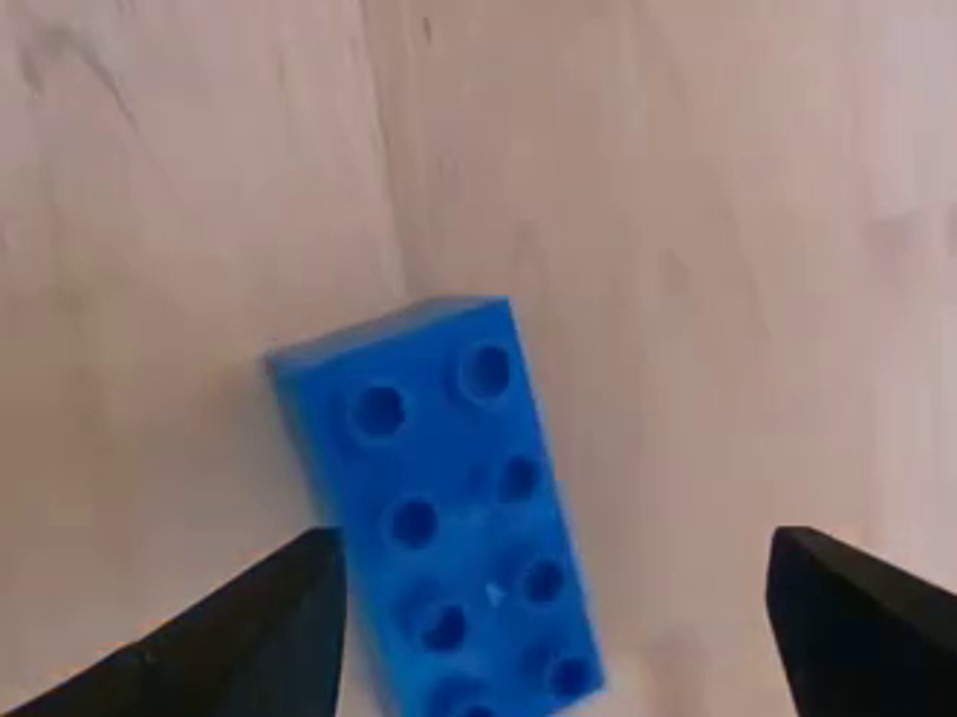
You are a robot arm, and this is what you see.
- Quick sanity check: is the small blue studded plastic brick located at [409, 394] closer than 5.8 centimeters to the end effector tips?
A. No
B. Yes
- B
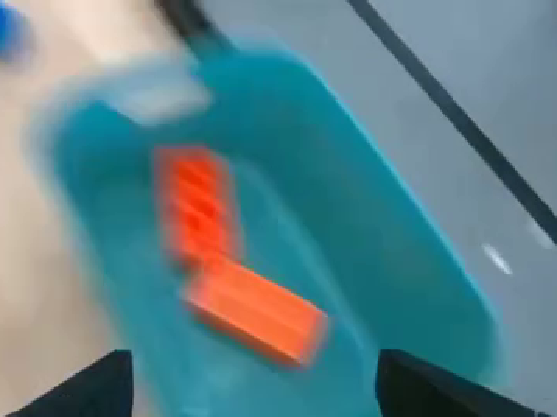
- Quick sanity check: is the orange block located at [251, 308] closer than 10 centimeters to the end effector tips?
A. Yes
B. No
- B
